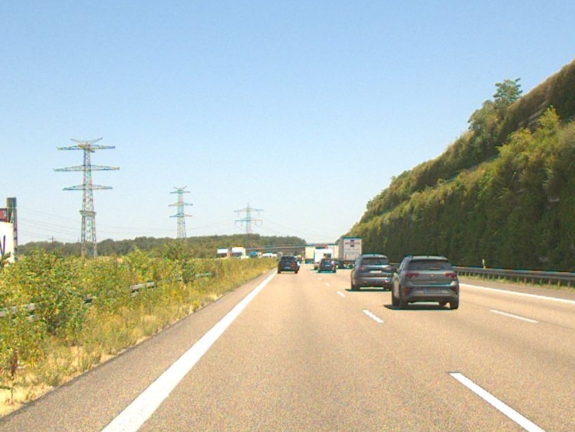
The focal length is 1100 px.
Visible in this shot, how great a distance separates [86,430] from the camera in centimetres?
970

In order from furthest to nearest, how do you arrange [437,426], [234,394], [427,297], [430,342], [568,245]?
1. [568,245]
2. [427,297]
3. [430,342]
4. [234,394]
5. [437,426]

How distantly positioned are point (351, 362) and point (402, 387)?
3.19m

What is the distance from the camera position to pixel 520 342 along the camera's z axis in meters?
19.3

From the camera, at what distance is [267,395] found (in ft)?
39.9

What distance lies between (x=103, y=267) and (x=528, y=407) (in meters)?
15.5

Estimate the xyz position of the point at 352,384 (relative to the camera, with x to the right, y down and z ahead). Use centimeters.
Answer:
(79, 195, 1328)

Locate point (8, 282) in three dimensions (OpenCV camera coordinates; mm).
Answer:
(-4521, 1028, 17951)

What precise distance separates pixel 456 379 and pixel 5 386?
18.0 feet

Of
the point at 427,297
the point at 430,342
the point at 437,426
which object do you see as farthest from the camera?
the point at 427,297

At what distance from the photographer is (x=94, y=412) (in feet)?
35.5

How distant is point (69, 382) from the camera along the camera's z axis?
524 inches

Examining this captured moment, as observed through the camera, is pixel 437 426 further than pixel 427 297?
No

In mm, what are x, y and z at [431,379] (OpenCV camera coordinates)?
(1828, 1976, 13870)

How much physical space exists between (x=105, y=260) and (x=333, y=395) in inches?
567

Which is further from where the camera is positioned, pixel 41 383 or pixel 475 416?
pixel 41 383

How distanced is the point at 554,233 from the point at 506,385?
185ft

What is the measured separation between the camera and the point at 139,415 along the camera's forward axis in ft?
34.9

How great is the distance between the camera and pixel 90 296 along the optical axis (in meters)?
22.9

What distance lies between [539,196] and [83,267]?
53360 mm

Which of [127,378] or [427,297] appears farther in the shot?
[427,297]

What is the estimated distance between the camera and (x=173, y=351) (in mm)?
17779

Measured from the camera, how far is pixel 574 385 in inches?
510
